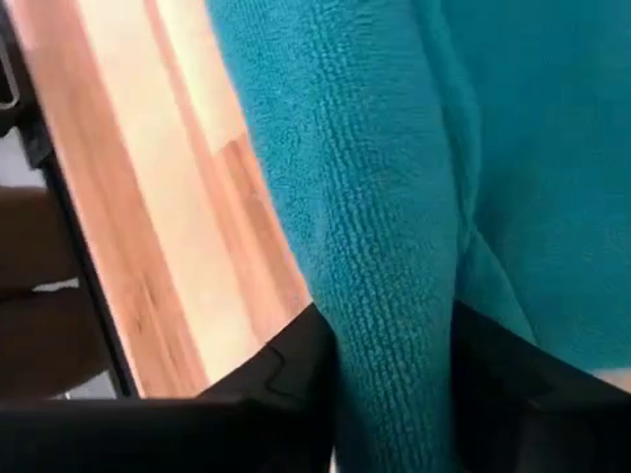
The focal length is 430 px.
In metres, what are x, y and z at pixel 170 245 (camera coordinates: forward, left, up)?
(0.183, 0.060, -0.004)

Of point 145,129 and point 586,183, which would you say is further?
point 145,129

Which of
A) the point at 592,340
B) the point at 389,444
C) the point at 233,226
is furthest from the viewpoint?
the point at 233,226

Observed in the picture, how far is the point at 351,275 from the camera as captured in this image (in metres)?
0.076

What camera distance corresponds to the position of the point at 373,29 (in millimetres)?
80

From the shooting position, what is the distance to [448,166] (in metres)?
0.085

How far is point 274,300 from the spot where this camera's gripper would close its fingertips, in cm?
5.9

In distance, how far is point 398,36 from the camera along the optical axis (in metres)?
0.082

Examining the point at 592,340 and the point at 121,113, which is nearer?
the point at 592,340

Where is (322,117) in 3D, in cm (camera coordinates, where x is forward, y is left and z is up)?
(8.0, -0.2, 2.2)

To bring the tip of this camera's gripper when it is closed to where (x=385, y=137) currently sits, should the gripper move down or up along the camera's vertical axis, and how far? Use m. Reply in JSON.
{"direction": "up", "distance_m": 0.037}

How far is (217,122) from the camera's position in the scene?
0.160 m

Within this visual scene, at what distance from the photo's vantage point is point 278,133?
0.090m

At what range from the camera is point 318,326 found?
0.265 feet

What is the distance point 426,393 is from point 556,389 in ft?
0.073

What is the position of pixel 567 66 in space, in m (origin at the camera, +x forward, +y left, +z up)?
(0.092, -0.057, 0.039)

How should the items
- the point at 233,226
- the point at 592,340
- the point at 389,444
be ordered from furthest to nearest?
the point at 233,226, the point at 592,340, the point at 389,444

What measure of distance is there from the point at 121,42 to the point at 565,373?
19.8cm

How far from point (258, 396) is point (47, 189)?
221mm

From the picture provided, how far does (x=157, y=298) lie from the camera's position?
0.193m

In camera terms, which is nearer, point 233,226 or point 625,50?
point 625,50

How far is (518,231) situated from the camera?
101 millimetres

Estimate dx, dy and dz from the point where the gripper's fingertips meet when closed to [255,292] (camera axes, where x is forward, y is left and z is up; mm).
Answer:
(52, 41, -2)

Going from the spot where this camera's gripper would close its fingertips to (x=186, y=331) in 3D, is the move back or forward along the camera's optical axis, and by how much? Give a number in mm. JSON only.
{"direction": "forward", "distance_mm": 77}
